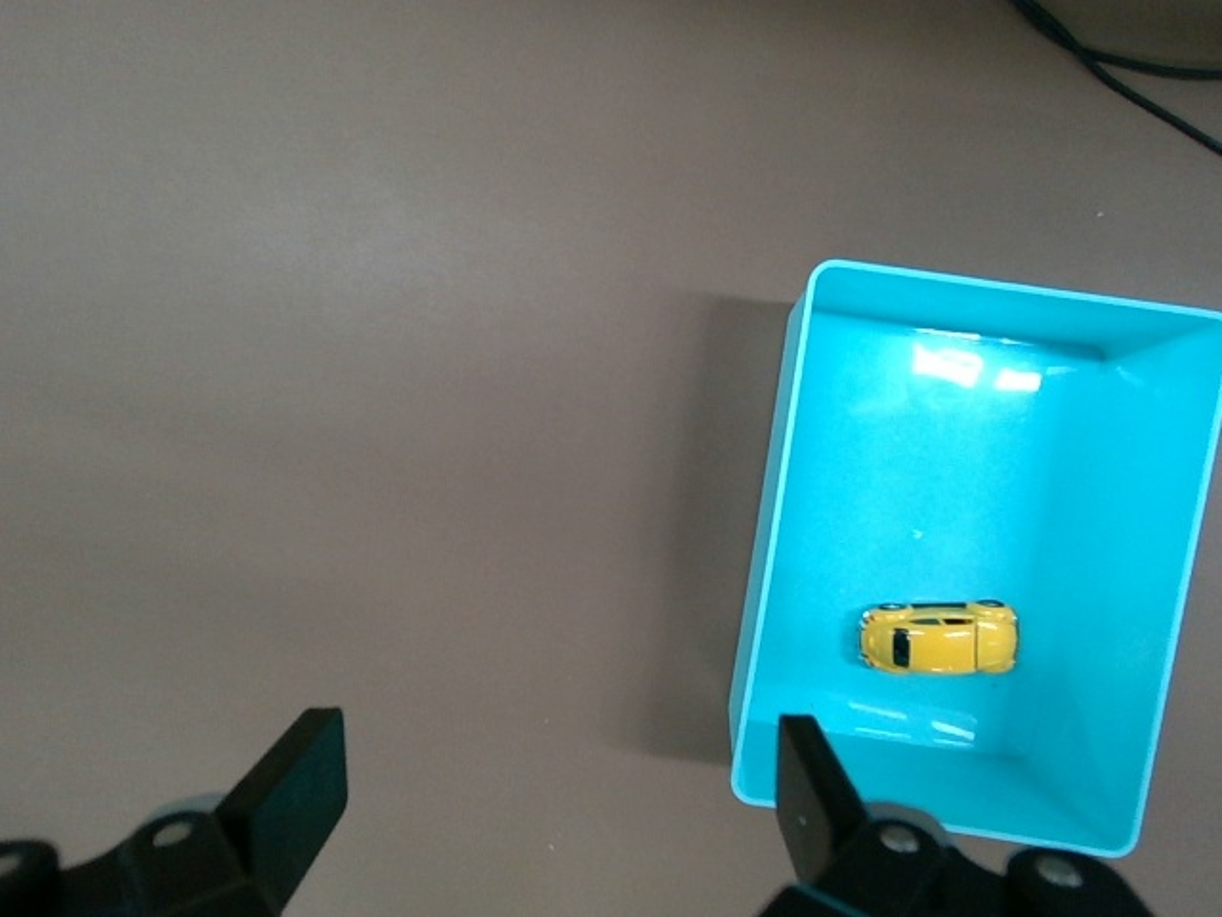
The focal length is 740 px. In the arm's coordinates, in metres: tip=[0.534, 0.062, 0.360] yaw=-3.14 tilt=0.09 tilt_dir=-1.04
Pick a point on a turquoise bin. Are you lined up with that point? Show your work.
Turquoise bin: at (986, 438)
Spot straight below the gripper: (618, 527)
Offset right in the image ≈ 0.252 m
Offset up in the image ≈ 0.059 m
Image right, in the arm's axes = (cos(yaw), sin(yaw)) = (cos(-3.14), sin(-3.14)) = (-1.000, -0.002)
Image up, in the arm's axes = (-sin(yaw), cos(yaw)) = (0.002, -1.000)
Move = offset right × image right + offset up × image up = 0.252 × (-1.000, -0.002) + 0.059 × (0.002, -1.000) = (-0.252, -0.060) m
New position = tip + move = (0.534, 0.062) + (-0.252, -0.060) = (0.282, 0.002) m
Length of the move = √((-0.252)² + (-0.060)²) = 0.259 m
Lined up (within 0.02 m)? 0.259 ≥ 0.02, so no
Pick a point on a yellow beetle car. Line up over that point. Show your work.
Yellow beetle car: at (936, 639)
Spot straight below the gripper: (618, 527)
Offset right in the image ≈ 0.208 m
Offset up in the image ≈ -0.071 m
Image right, in the arm's axes = (cos(yaw), sin(yaw)) = (cos(-3.14), sin(-3.14)) = (-1.000, -0.002)
Image up, in the arm's axes = (-sin(yaw), cos(yaw)) = (0.002, -1.000)
Move = offset right × image right + offset up × image up = 0.208 × (-1.000, -0.002) + (-0.071) × (0.002, -1.000) = (-0.208, 0.071) m
New position = tip + move = (0.534, 0.062) + (-0.208, 0.071) = (0.326, 0.133) m
Length of the move = √((-0.208)² + 0.071²) = 0.220 m
Lined up already (within 0.02 m)? 0.220 ≥ 0.02, so no
